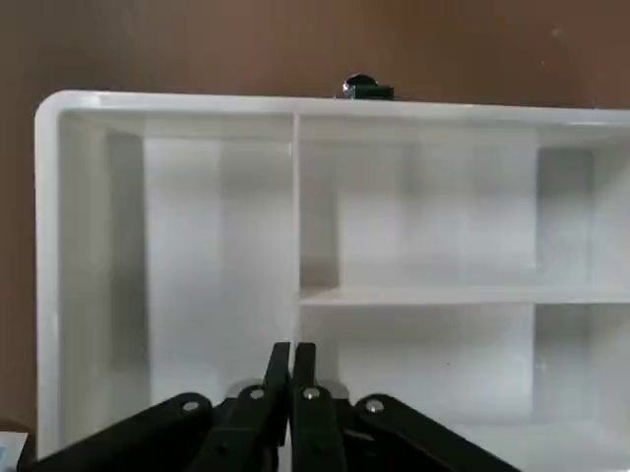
For the surface at (284, 344) versus the surface at (548, 423), closer to the camera is the surface at (284, 344).
A string stretched from the surface at (284, 344) to the surface at (572, 137) would measure 151mm.
Taking depth into account, the surface at (548, 423) and the surface at (418, 183) are 128mm apart.
